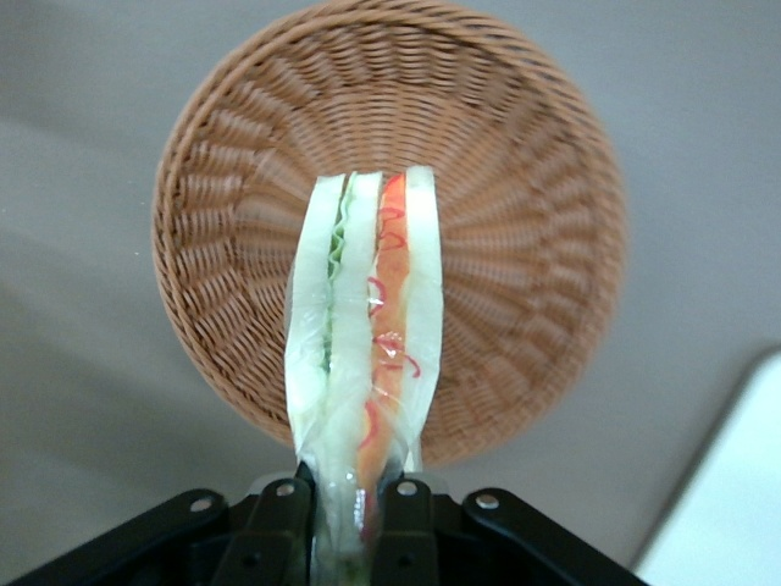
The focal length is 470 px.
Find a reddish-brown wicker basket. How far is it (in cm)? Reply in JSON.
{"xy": [513, 244], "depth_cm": 32.7}
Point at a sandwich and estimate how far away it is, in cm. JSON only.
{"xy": [363, 354], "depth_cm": 13.9}
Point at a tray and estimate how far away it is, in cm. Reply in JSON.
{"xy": [732, 501], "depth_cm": 37.9}
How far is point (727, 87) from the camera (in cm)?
30.9
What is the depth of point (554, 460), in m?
0.383
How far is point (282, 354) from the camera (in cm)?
36.0
